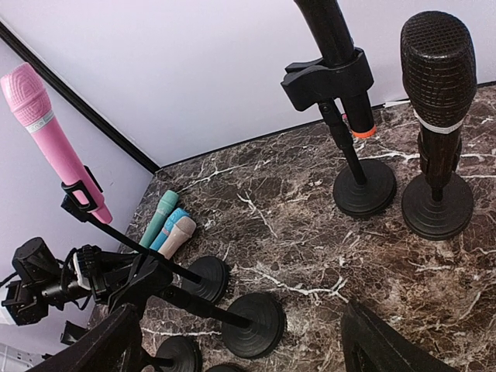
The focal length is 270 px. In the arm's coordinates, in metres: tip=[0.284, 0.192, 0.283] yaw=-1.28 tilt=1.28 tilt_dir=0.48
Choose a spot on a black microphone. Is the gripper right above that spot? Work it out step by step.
Black microphone: at (438, 56)
Where the gripper would land: (365, 358)
Offset right in the image ≈ 0.118 m
Offset up in the image ≈ 0.070 m
Image right, in the arm's axes = (cos(yaw), sin(yaw)) = (cos(-1.28), sin(-1.28)) = (0.287, -0.958)
Image up, in the arm's axes = (-sin(yaw), cos(yaw)) = (0.958, 0.287)
Move = offset right · image right + offset up · image up = 0.118 · (0.287, -0.958) + 0.070 · (0.958, 0.287) = (0.101, -0.093) m
New position = tip + move = (0.284, 0.192) + (0.101, -0.093) = (0.385, 0.099) m
Length of the move = √(0.101² + (-0.093)²) = 0.137 m
Lined up (within 0.02 m)? 0.137 ≥ 0.02, so no
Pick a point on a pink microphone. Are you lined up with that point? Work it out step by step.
Pink microphone: at (26, 96)
Where the gripper would land: (365, 358)
Offset right in the image ≈ -0.163 m
Offset up in the image ≈ 0.172 m
Image right, in the arm's axes = (cos(yaw), sin(yaw)) = (cos(-1.28), sin(-1.28)) = (0.287, -0.958)
Image up, in the arm's axes = (-sin(yaw), cos(yaw)) = (0.958, 0.287)
Move = offset right · image right + offset up · image up = -0.163 · (0.287, -0.958) + 0.172 · (0.958, 0.287) = (0.118, 0.206) m
New position = tip + move = (0.284, 0.192) + (0.118, 0.206) = (0.402, 0.398) m
Length of the move = √(0.118² + 0.206²) = 0.237 m
Lined up (within 0.02 m)? 0.237 ≥ 0.02, so no
